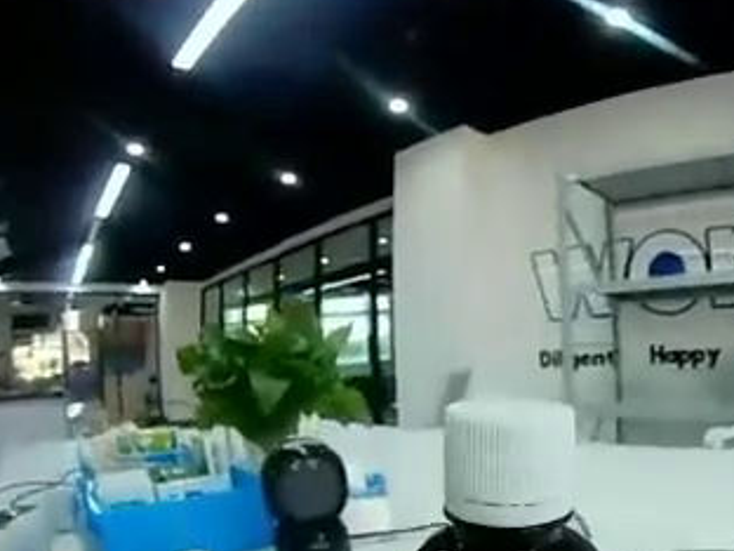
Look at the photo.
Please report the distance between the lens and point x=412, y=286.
360.8 centimetres
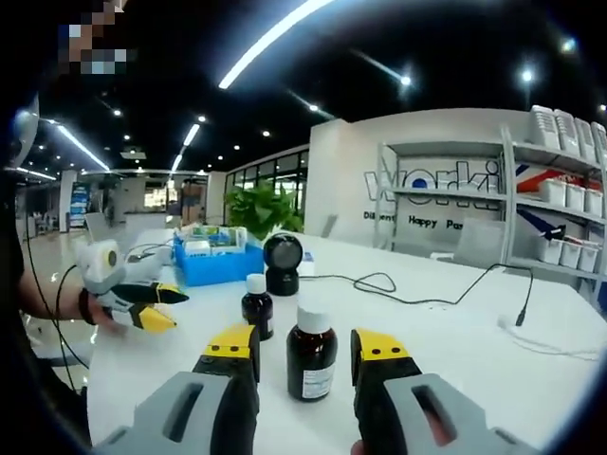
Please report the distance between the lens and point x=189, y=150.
463.8 centimetres
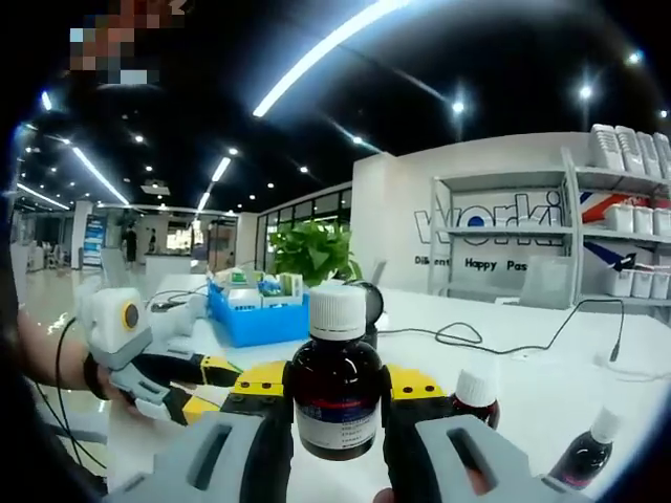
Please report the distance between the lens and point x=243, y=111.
227.2 centimetres
